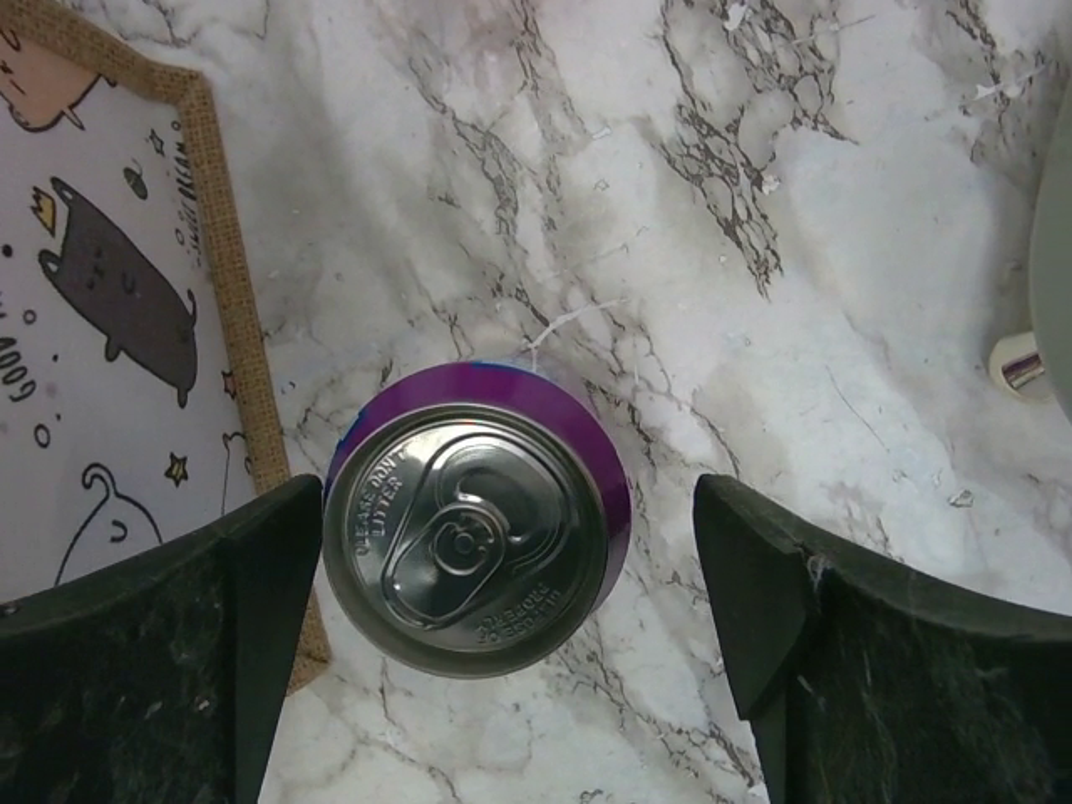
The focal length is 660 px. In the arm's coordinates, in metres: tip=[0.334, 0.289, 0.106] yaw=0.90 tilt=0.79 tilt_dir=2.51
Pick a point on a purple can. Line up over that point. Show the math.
Purple can: pixel (478, 510)
Where the gripper would land: (509, 486)
Gap right in the image ≈ -0.004 m
Gap up in the image ≈ 0.002 m
Image right, in the arm's axes = (cos(yaw), sin(yaw)) = (cos(0.90), sin(0.90)) = (0.622, 0.783)
Image up, in the arm's axes = (-sin(yaw), cos(yaw)) = (-0.783, 0.622)
Move = gap right · image right + gap up · image up = -0.004 · (0.622, 0.783) + 0.002 · (-0.783, 0.622) = (-0.004, -0.002) m
Goal = tip + move = (0.334, 0.289) + (-0.004, -0.002) = (0.330, 0.287) m
Length of the move = √((-0.004)² + (-0.002)²) = 0.004 m
Lined up to begin with (within 0.02 m)? 0.004 < 0.02, so yes
